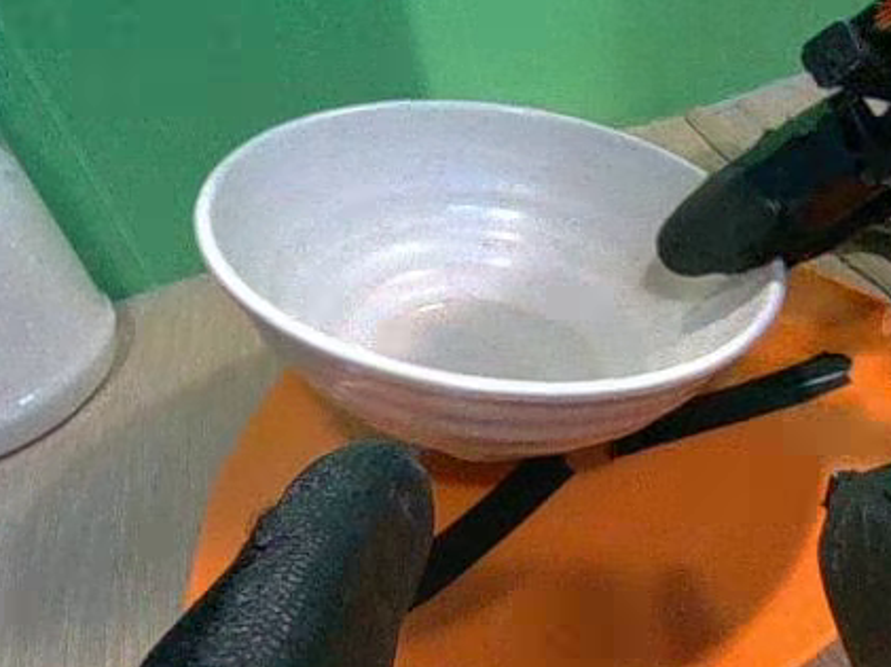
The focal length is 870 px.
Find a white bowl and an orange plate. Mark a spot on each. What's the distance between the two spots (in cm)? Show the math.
White bowl: pixel (445, 257), depth ≈ 30.7 cm
Orange plate: pixel (657, 596), depth ≈ 22.8 cm
Offset across the image ≈ 12.3 cm
Depth offset = 30.7 - 22.8 = 7.9 cm
Total distance = √(offset across the image² + depth offset²) = √(12.3² + 7.9²) = 14.6 cm
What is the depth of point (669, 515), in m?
0.249
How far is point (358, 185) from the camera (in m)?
0.288
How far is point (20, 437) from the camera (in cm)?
33.1
